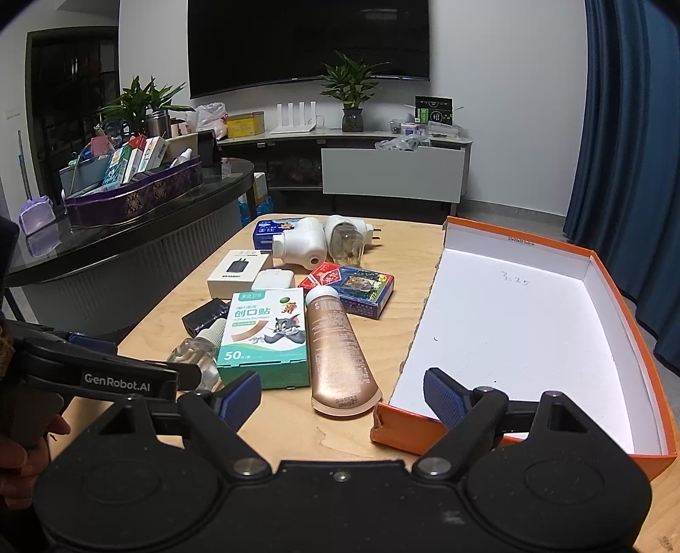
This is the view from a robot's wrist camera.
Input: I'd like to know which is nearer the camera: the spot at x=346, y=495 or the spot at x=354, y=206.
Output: The spot at x=346, y=495
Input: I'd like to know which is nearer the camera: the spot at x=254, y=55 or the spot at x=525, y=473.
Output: The spot at x=525, y=473
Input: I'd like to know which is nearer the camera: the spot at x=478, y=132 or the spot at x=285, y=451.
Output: The spot at x=285, y=451
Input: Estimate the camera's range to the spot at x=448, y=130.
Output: 1.33 meters
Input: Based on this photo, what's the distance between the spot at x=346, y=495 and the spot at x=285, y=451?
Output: 0.15 meters
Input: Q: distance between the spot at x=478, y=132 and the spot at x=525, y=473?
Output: 1.84 meters
